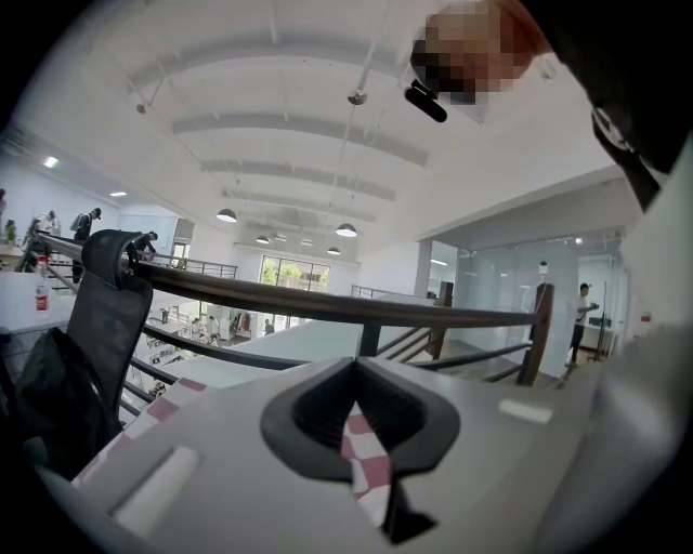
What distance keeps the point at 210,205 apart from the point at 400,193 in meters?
5.321

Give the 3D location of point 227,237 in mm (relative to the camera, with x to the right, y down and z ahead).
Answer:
(-4270, -1417, 4893)

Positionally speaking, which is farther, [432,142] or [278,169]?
[278,169]

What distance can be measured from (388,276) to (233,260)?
5.117 metres

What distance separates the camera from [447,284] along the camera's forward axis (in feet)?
7.184

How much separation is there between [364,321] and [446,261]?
449.6 cm

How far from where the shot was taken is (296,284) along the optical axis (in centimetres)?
521.0

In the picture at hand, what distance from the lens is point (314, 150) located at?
2826 millimetres

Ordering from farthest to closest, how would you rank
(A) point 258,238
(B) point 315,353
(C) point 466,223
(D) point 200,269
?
1. (A) point 258,238
2. (D) point 200,269
3. (C) point 466,223
4. (B) point 315,353

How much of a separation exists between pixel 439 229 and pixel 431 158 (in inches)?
58.41

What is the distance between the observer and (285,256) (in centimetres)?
519.2

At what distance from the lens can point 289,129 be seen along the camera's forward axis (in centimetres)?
216.4

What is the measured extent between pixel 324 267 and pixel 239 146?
408.0 centimetres

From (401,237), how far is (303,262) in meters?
3.207

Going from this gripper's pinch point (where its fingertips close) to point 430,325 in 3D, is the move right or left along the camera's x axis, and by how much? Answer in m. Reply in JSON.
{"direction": "right", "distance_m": 0.278}

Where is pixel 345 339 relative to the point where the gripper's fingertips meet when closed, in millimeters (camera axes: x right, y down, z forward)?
(-52, 648, 1689)

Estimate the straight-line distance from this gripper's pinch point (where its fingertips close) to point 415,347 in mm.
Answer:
2596

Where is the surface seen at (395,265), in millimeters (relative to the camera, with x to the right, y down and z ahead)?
(1165, -309, 4063)

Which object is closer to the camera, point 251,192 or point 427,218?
point 427,218

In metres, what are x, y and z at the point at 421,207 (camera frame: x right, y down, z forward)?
(1.420, -1.399, 2.943)

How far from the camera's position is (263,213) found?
4.915m

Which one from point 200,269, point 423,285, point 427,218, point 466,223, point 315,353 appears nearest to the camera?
point 315,353

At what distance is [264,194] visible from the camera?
4.326 meters

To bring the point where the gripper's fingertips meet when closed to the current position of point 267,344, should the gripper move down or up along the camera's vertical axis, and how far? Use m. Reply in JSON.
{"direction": "down", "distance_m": 0.698}

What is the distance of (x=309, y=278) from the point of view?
5297 mm

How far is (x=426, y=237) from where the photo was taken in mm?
2953
